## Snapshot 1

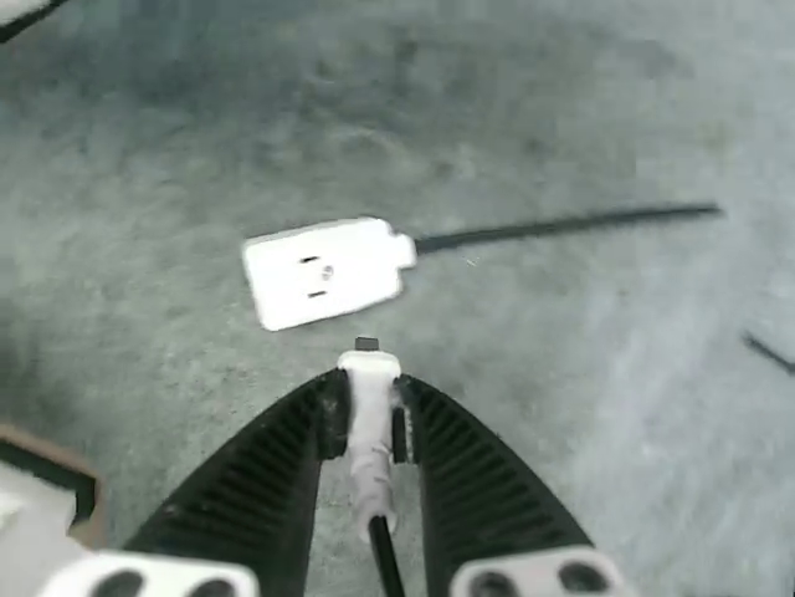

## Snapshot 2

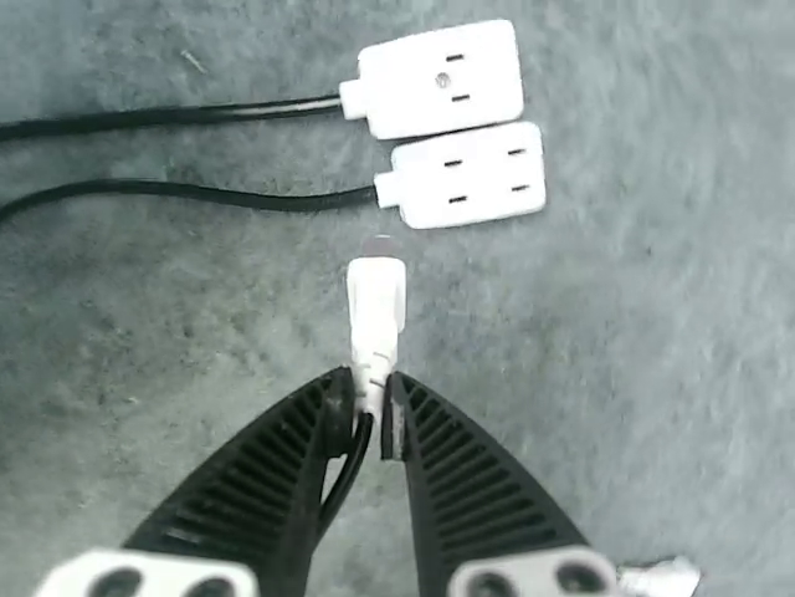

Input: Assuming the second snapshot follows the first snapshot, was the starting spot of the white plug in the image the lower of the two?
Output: yes
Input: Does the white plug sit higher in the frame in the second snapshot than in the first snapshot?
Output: yes
